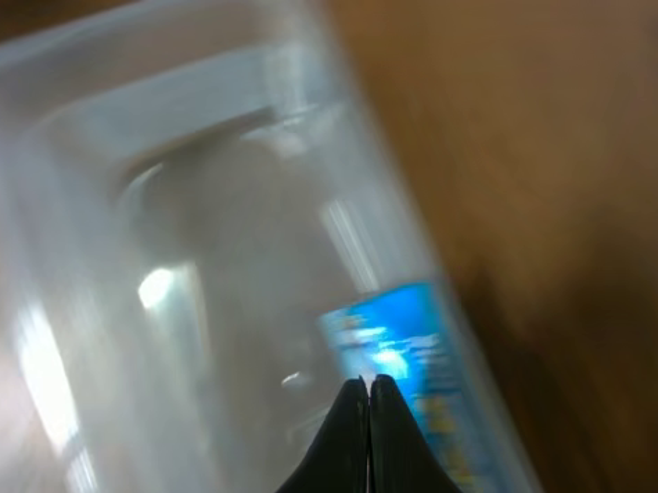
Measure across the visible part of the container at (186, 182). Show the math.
Physical size ≈ 22.7 cm
Edge pixels: (21, 365), (413, 213)
Size in the image = √((413 - 21)² + (365 - 213)²) = 420 px
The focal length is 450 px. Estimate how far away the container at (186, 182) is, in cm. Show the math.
Distance from the camera = focal length × physical size / size in the image = 450 × 22.7 / 420 = 24.3 cm
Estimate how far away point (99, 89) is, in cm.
26.1
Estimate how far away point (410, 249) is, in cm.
26.7
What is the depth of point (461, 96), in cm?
28.8
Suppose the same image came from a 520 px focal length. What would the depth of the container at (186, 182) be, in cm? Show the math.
Distance from the camera = focal length × physical size / size in the image = 520 × 22.7 / 420 = 28.1 cm
